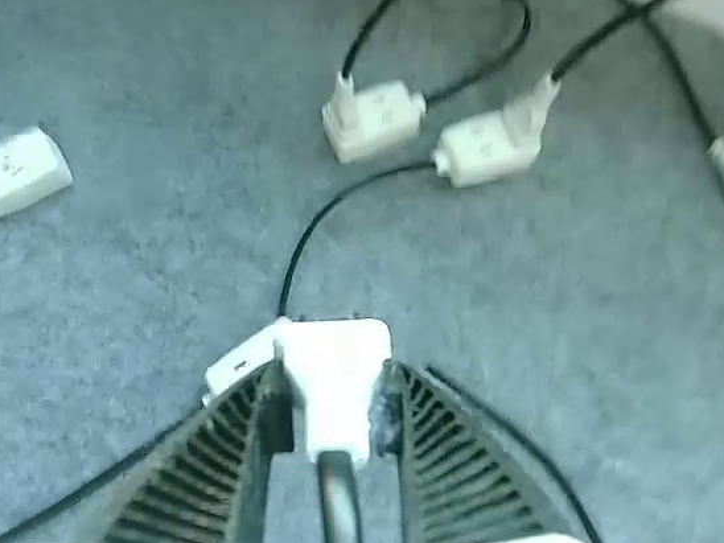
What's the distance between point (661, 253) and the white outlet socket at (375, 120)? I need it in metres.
0.168
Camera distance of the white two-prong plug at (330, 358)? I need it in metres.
0.124
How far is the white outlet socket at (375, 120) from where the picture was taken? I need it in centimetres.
32.0
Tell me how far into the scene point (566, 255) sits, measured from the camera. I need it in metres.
0.318
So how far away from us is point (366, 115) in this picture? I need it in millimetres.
320
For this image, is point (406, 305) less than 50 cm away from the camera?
Yes.
